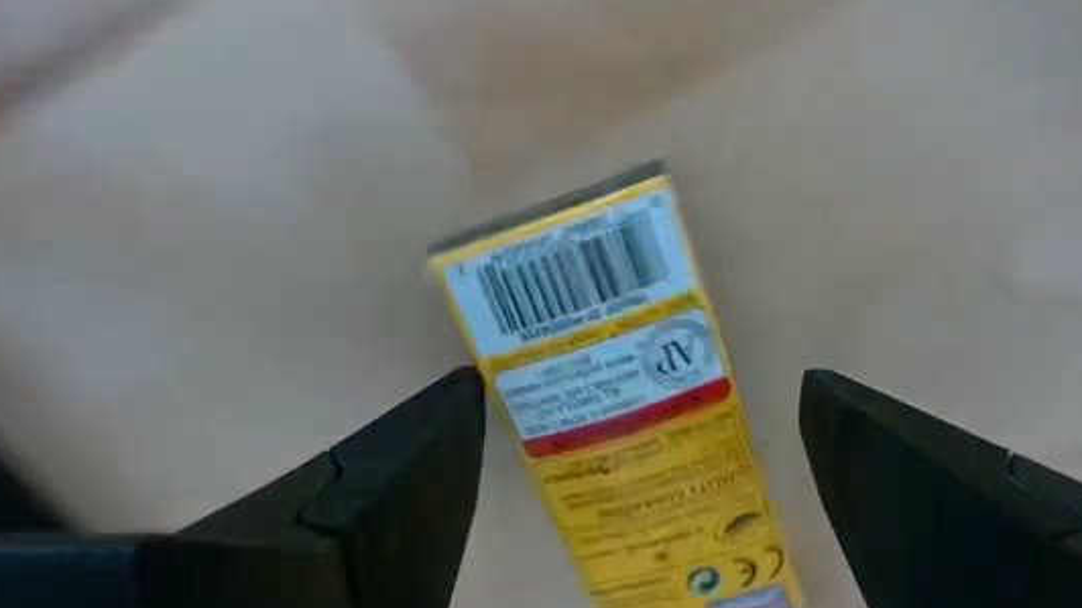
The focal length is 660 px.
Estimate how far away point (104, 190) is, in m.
0.101
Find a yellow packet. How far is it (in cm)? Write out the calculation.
Position in the image: (605, 383)
Opposite edges: (529, 468), (738, 400)
Span in pixels = √((738 − 529)² + (468 − 400)²) = 220 px
Actual span ≈ 3.4 cm
Depth = focal length × actual span ÷ span in pixels = 660 × 3.4 ÷ 220 = 10.2 cm
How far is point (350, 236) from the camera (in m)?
0.103
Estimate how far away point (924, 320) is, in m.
0.106
